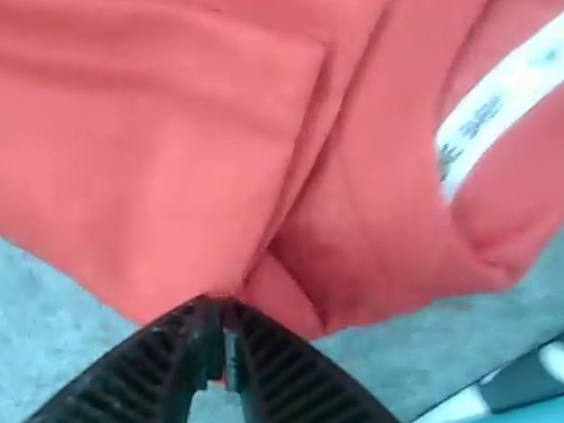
(1) How far from the camera would you say pixel column 530, row 213 is?
a) 8.0 in
b) 5.2 in
c) 12.5 in
d) 3.3 in
Solution: b
(2) How far from the camera would you say pixel column 346, row 241 is?
a) 5.5 in
b) 8.3 in
Solution: a
(3) How far from the camera would you say pixel column 114, row 370 is?
a) 4.1 in
b) 7.6 in
Solution: a
(4) How far from the camera would you say pixel column 144, row 155 is?
a) 0.6 in
b) 5.4 in
c) 2.5 in
d) 1.2 in
Solution: b
(5) How far from the camera would you say pixel column 20, row 210 is?
a) 9.3 in
b) 5.6 in
Solution: b
(6) How far from the camera would you say pixel column 502, row 177 is?
a) 10.7 in
b) 5.0 in
Solution: b
